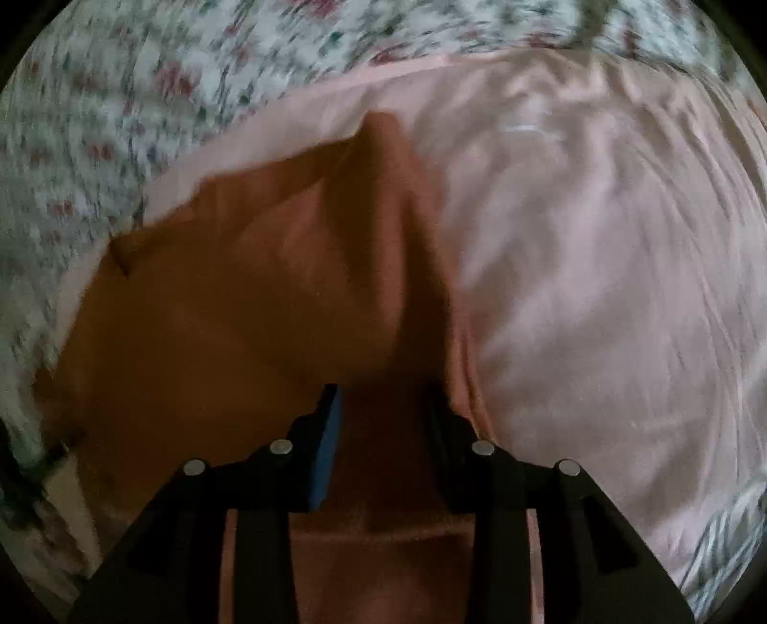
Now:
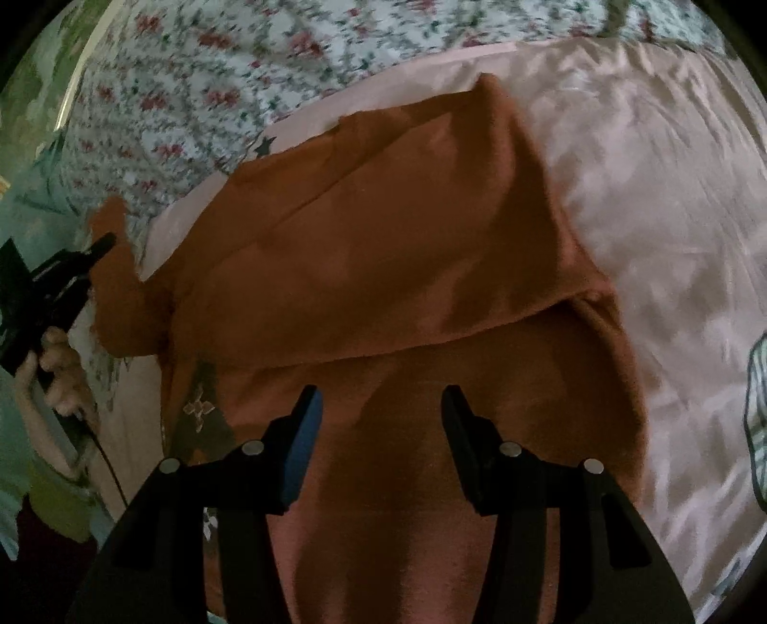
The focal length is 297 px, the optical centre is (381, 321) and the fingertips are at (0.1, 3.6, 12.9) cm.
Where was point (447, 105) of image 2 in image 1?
[320, 167]
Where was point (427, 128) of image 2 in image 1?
[291, 208]
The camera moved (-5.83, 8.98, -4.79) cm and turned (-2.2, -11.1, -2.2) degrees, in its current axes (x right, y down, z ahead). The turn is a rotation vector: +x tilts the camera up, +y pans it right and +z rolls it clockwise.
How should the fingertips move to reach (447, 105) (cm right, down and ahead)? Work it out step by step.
In image 1: (320, 167)
Lens distortion: too large to triangulate
Estimated depth ≈ 20.2 cm
Right of the camera ≈ 5.6 cm
Down from the camera ≈ -18.5 cm
Offset = (right, down, depth) − fingertips = (5.6, -18.5, 20.2) − (0.1, 3.6, 12.9) = (5.5, -22.1, 7.3) cm
Between the fingers? no
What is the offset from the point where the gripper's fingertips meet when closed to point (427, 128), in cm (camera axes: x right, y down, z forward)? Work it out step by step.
In image 1: (291, 208)
Lens distortion: too large to triangulate
Estimated depth ≈ 20.2 cm
Right of the camera ≈ 3.7 cm
Down from the camera ≈ -15.6 cm
Offset = (right, down, depth) − fingertips = (3.7, -15.6, 20.2) − (0.1, 3.6, 12.9) = (3.6, -19.2, 7.3) cm
Between the fingers? no
